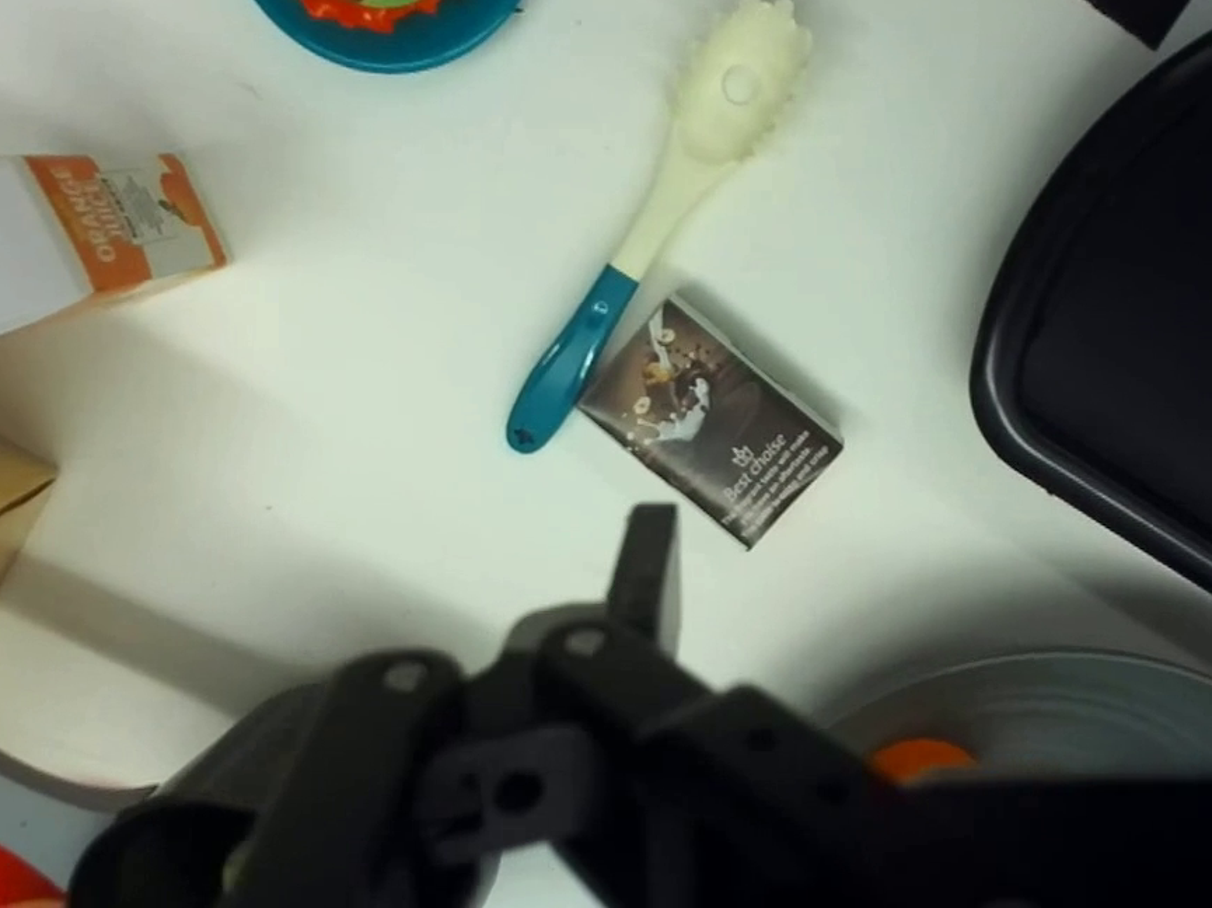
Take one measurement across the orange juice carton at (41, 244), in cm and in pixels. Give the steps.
True span: about 3.9 cm
Endpoints: (24, 157), (55, 314)
Span in the image = sqrt((55 - 24)^2 + (314 - 157)^2) = 160 px
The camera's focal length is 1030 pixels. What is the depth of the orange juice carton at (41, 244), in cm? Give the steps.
Depth = focal length * true span / span in the image = 1030 * 3.9 / 160 = 25.1 cm
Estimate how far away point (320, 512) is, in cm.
36.0
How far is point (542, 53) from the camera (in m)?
0.32
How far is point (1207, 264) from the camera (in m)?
0.32
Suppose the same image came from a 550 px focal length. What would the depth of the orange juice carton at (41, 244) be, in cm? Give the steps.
Depth = focal length * true span / span in the image = 550 * 3.9 / 160 = 13.4 cm
